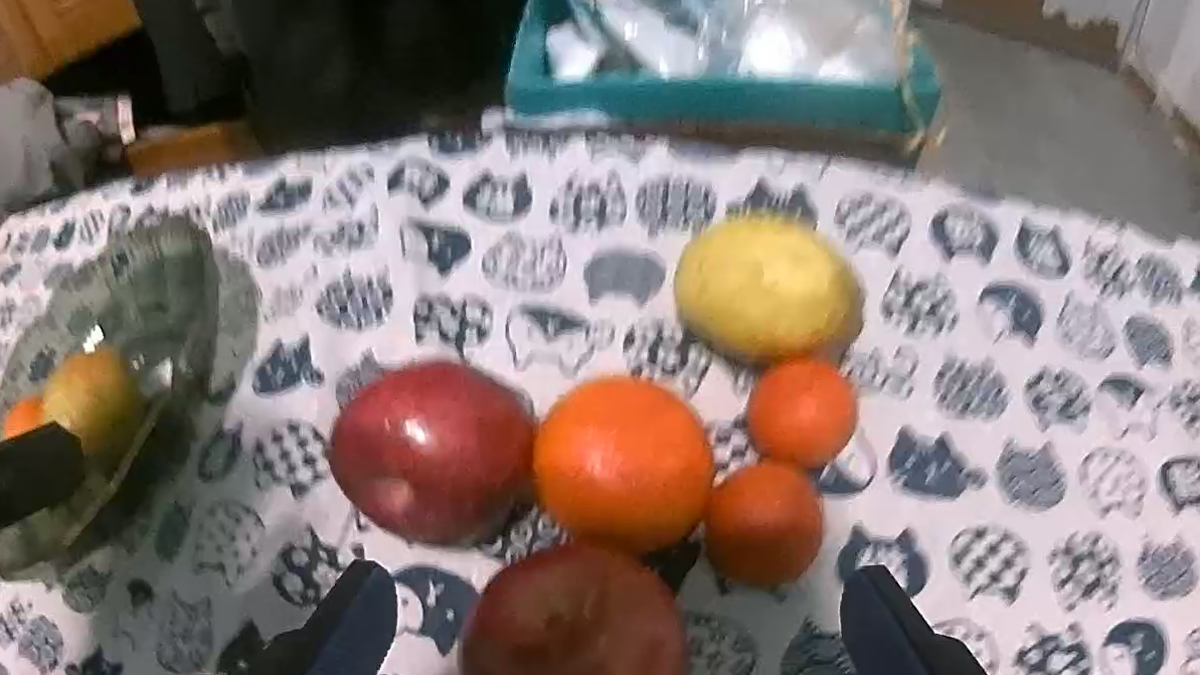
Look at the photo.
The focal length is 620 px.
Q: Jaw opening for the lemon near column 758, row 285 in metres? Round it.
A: 0.08
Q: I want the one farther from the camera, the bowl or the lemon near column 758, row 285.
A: bowl
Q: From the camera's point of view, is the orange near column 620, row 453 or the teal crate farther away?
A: teal crate
